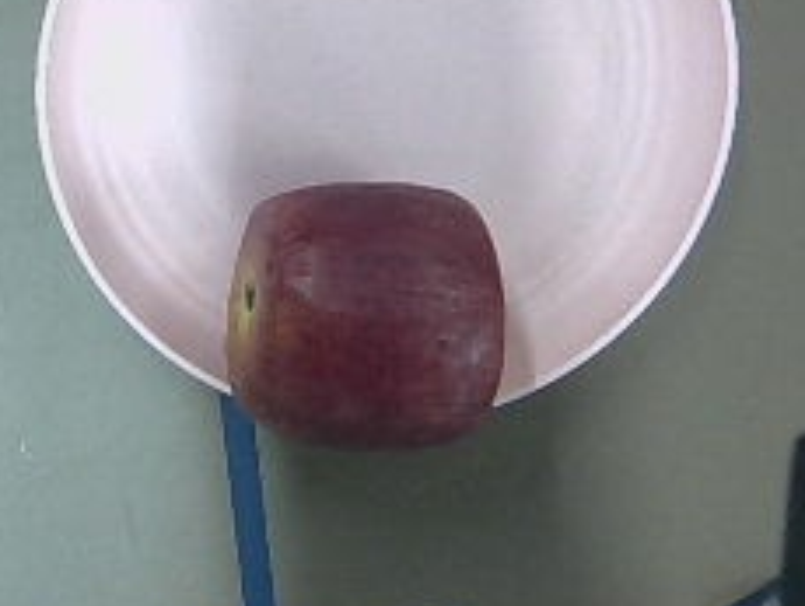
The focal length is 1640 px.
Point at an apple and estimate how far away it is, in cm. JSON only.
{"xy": [365, 288], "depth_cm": 41.7}
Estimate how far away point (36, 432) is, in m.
0.503
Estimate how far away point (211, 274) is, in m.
0.484
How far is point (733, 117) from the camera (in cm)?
46.2
